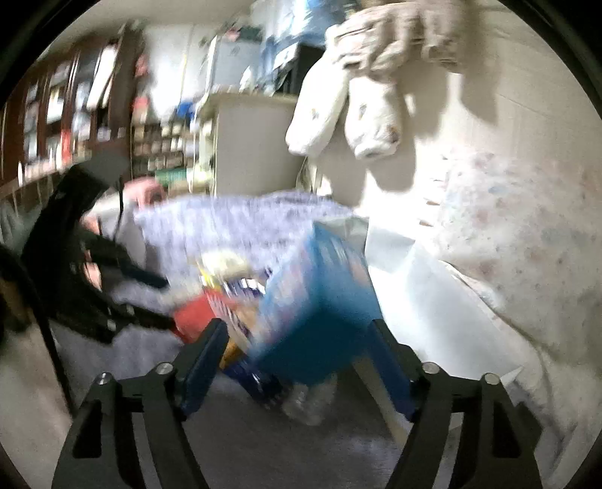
Input: Is it the case that pixel 426,328 is closer to the camera than pixel 358,220?
Output: Yes.
Input: What's the range from the camera to pixel 395,125?
Output: 372 mm.
Input: Find out if pixel 417,213 is farther than 600 mm from the camera
Output: No.
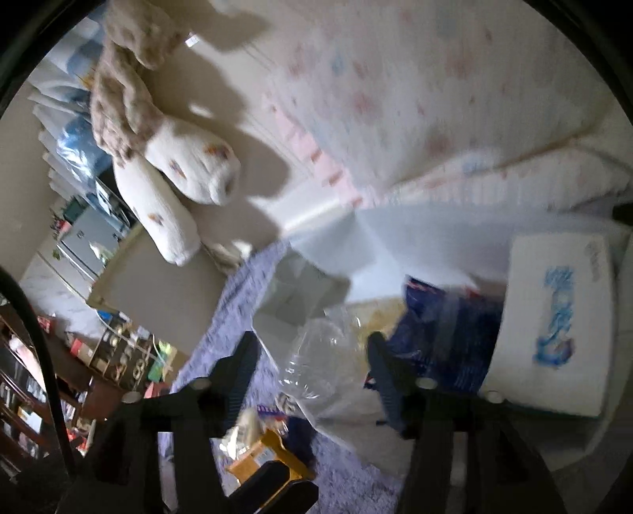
Input: Is it the case that pixel 131,131 is closer to the camera than pixel 486,266?
Output: No.
Input: What's the range from the camera to pixel 285,415?
Output: 248 mm.
Input: Find out if pixel 264,167 is farther than 700 mm from the camera
Output: No.
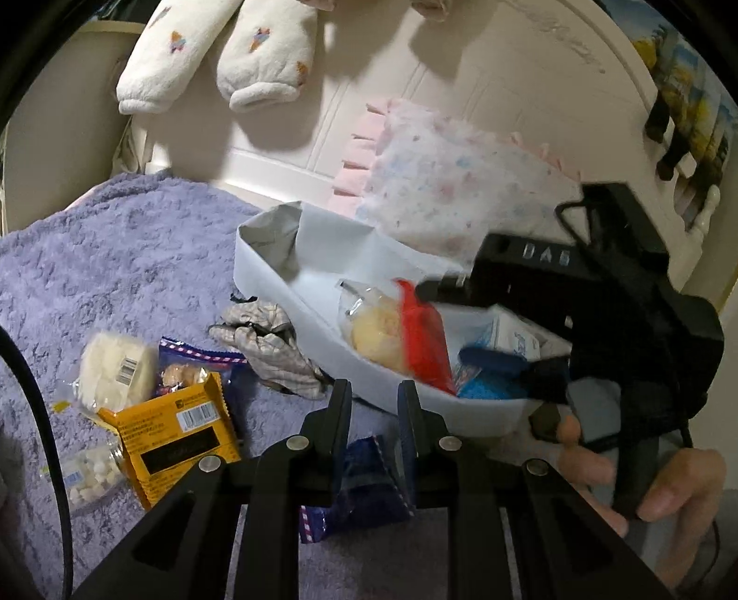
Input: Is it the case that pixel 591,282 is closer to the camera than pixel 228,415?
Output: Yes.
Input: What's the range from the camera to pixel 253,138?
Output: 456 mm.
Input: Find out if pixel 206,387 is farther than 100 mm from the camera
Output: Yes.
